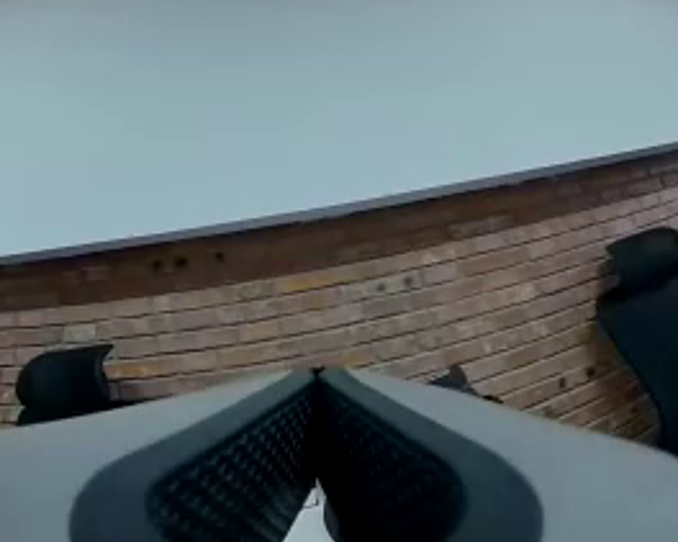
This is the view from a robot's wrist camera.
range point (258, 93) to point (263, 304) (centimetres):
62.3
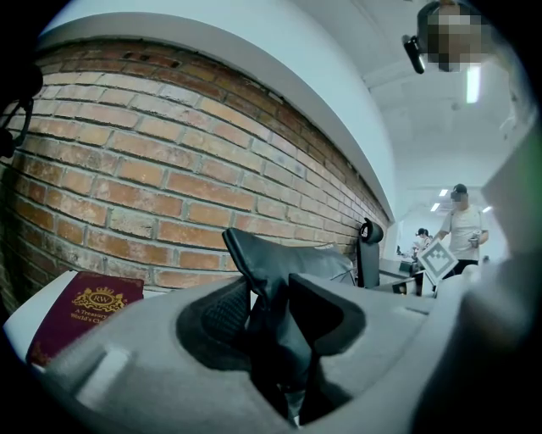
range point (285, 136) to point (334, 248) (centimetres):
41.0
